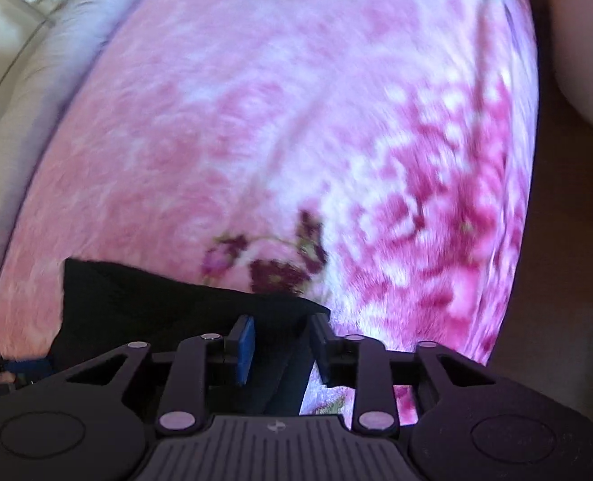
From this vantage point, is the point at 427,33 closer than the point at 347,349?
No

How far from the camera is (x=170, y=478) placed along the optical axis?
0.130ft

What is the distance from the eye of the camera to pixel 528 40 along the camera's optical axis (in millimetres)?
209

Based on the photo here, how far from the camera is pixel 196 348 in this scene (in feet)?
0.285

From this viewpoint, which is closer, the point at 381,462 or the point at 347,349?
the point at 381,462

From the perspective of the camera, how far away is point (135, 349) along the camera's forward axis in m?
0.082

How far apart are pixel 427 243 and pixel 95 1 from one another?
3.563 ft

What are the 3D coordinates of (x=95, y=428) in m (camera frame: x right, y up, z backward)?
(-0.036, -0.034, -0.046)

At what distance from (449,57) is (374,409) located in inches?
10.28

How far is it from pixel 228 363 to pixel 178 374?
0.073ft

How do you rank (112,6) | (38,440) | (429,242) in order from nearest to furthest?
(38,440)
(429,242)
(112,6)

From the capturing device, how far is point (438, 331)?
177mm

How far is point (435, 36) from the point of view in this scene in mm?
230

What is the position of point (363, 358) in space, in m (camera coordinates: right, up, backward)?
(0.018, -0.031, -0.085)

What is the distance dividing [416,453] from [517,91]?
26.4 cm

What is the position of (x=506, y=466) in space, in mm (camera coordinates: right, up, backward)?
(37, -38, -39)

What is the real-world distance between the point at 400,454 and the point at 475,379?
3.6 cm

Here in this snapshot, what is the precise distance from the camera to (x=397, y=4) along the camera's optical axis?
0.259 meters

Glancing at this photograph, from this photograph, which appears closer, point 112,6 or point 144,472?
point 144,472

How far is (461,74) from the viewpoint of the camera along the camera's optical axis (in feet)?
0.695

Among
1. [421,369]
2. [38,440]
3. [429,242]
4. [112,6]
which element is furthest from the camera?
[112,6]

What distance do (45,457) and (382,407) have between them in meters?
0.065

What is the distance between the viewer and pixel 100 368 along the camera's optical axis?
0.072 metres
